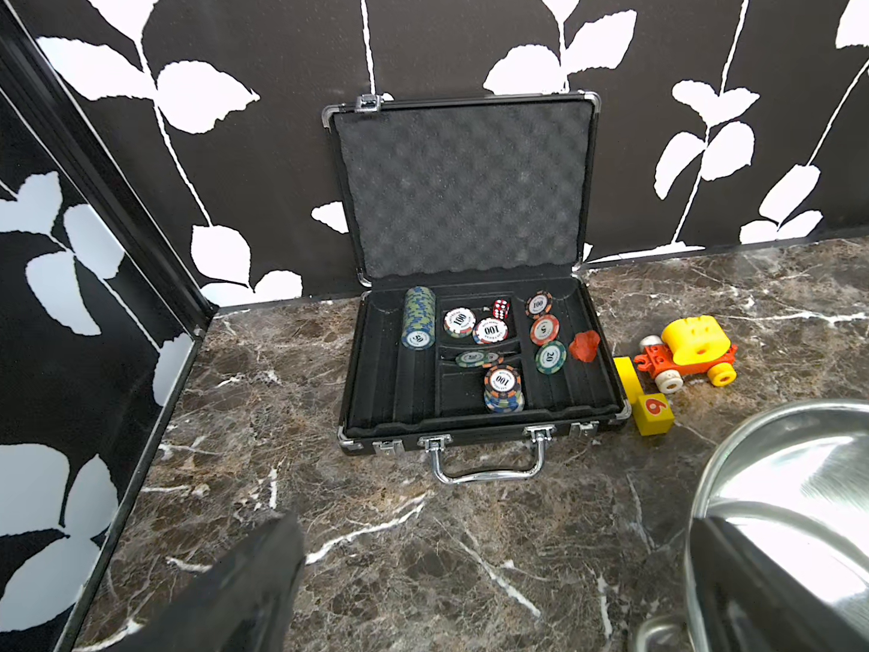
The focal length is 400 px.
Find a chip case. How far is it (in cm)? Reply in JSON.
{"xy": [464, 177], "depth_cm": 47.5}
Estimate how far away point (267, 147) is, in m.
0.457
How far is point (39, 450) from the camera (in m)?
0.359
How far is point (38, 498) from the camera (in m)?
0.355
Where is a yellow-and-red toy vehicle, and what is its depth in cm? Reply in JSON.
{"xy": [692, 350], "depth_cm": 43.7}
